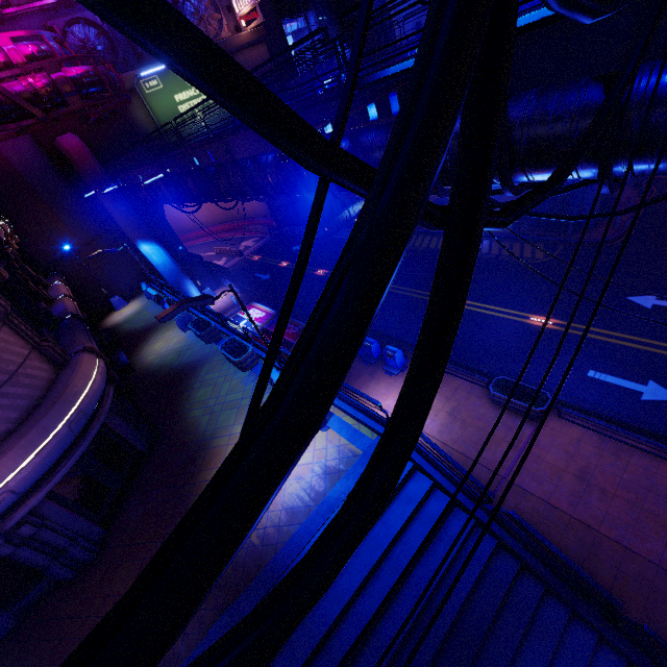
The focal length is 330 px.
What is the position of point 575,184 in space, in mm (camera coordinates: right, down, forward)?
(5100, -3126, 7020)

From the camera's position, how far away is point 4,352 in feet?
31.0

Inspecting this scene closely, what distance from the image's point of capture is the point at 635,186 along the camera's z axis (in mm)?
23234

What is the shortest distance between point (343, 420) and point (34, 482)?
28.5 ft

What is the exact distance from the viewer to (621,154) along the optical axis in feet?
16.2

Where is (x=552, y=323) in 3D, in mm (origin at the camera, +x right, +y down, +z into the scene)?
(11255, -508, 17109)

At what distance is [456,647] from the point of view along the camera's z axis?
26.2 feet

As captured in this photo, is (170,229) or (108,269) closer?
(108,269)

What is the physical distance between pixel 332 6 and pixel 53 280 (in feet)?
163

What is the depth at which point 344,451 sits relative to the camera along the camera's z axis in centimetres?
1050

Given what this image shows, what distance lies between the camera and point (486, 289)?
69.1ft

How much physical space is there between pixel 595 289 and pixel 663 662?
15935 millimetres

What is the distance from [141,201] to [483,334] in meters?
27.1

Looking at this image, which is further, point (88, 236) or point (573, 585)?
point (88, 236)

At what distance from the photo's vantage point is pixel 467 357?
17.4m

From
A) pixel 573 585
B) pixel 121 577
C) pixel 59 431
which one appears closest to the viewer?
pixel 573 585

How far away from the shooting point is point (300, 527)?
9.12m

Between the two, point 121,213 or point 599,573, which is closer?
point 599,573

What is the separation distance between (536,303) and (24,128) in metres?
29.2

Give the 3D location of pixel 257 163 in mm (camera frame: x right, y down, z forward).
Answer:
(-2625, -5920, 11586)

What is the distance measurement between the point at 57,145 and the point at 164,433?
2300 cm

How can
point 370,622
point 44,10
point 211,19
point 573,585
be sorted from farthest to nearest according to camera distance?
1. point 211,19
2. point 44,10
3. point 573,585
4. point 370,622

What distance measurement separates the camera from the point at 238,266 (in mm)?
39781
